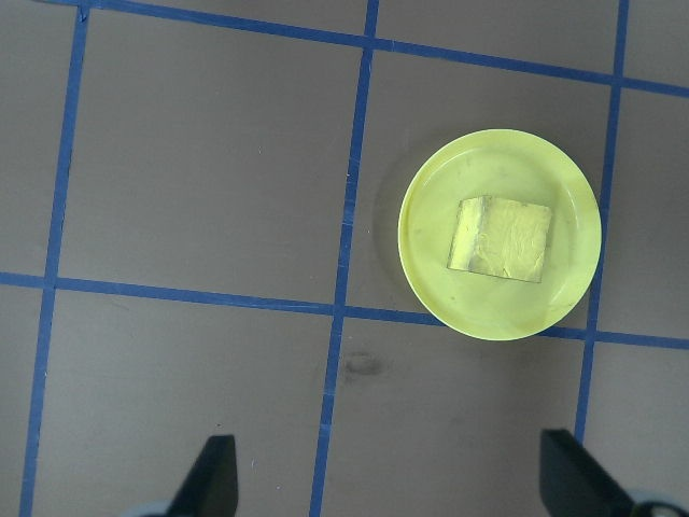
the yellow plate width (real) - 0.183 m.
